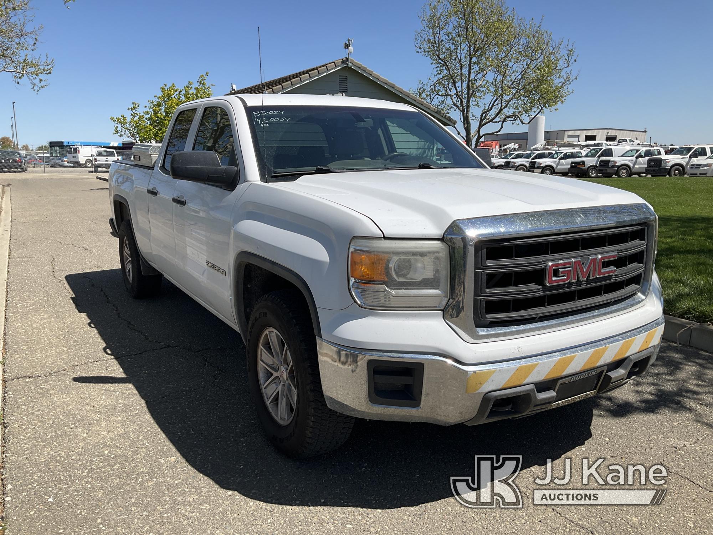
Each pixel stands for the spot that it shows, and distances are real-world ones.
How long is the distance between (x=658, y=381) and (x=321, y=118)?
299 cm

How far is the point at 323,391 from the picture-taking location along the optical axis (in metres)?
2.79

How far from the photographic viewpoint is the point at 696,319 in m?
5.06

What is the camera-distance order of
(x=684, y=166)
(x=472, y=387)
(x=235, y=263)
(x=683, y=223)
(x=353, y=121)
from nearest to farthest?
(x=472, y=387)
(x=235, y=263)
(x=353, y=121)
(x=683, y=223)
(x=684, y=166)

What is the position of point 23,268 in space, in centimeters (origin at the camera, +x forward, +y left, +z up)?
(833, 458, -1)

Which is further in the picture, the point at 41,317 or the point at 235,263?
the point at 41,317

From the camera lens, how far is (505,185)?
3.18 m

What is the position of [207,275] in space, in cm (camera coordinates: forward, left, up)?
(405, 99, -5)

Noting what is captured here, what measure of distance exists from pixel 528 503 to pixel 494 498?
0.52 feet

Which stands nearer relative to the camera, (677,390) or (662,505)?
(662,505)

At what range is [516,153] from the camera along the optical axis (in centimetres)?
4500

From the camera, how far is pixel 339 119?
13.8 ft

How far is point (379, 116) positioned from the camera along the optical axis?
175 inches

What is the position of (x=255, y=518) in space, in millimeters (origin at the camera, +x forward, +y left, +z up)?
(2773, 461, -1148)

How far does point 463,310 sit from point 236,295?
1.55 m

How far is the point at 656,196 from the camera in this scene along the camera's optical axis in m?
15.9

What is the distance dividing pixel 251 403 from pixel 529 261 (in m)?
2.17

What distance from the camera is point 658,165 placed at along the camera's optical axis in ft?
108

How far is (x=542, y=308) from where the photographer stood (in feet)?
8.96

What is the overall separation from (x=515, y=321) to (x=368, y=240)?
76 cm

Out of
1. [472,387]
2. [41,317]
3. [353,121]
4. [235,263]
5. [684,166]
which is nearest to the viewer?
[472,387]

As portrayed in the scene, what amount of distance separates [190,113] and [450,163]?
2.17 meters

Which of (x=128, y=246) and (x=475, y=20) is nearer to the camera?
(x=128, y=246)
